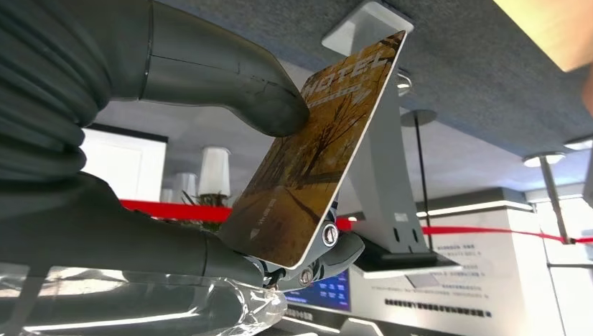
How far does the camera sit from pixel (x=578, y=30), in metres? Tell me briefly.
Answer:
Roughly 0.35 m from the viewpoint.
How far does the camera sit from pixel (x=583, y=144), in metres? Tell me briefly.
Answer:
Roughly 2.82 m from the viewpoint.
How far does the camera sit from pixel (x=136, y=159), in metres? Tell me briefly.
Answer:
Roughly 2.36 m from the viewpoint.
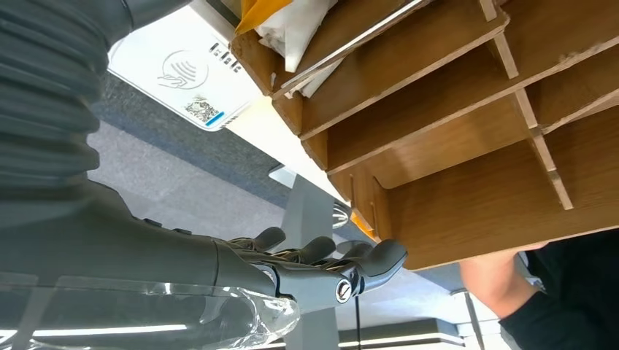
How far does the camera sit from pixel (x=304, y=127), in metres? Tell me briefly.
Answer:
Roughly 0.17 m from the viewpoint.
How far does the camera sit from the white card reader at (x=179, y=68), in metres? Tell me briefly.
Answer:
Roughly 0.20 m from the viewpoint.
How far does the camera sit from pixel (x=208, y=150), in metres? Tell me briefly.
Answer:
Roughly 1.47 m from the viewpoint.
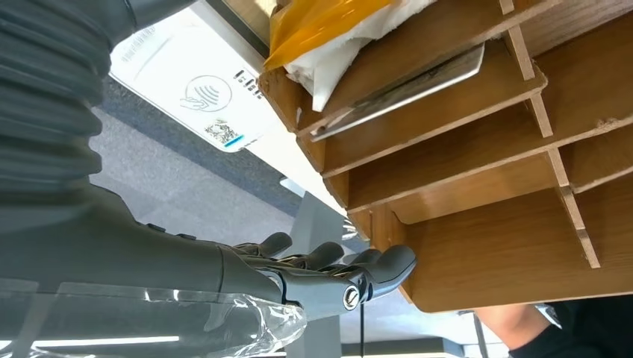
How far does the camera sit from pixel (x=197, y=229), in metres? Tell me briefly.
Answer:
Roughly 2.13 m from the viewpoint.
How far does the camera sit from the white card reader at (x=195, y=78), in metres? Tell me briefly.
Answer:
Roughly 0.20 m from the viewpoint.
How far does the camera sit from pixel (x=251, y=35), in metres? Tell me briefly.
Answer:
Roughly 0.19 m from the viewpoint.
